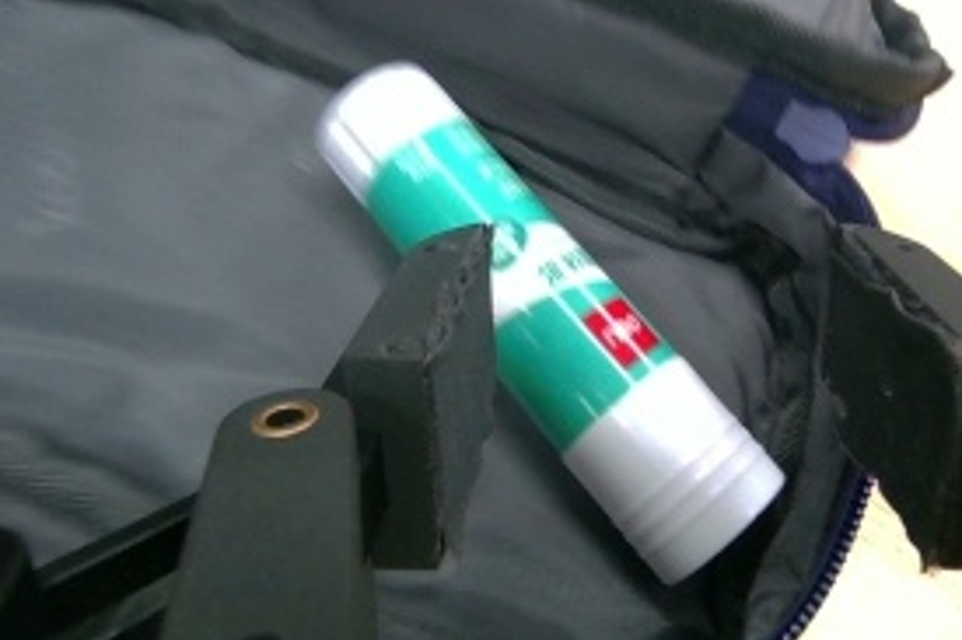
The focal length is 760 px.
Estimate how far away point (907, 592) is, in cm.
14.0
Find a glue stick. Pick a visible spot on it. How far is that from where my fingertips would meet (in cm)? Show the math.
Where the fingertips would meet: pixel (659, 295), depth: about 11.2 cm
Glue stick: pixel (680, 477), depth: about 11.3 cm
Ahead = object depth - fingertip depth = 11.3 - 11.2 = 0.1 cm
Right of the fingertips: about 0.3 cm
Down from the fingertips: about 2.7 cm
Total distance = sqrt(ahead^2 + right^2 + down^2) = sqrt(0.1^2 + 0.3^2 + 2.7^2) = 2.7 cm
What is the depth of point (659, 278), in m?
0.15
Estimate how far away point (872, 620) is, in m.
0.14
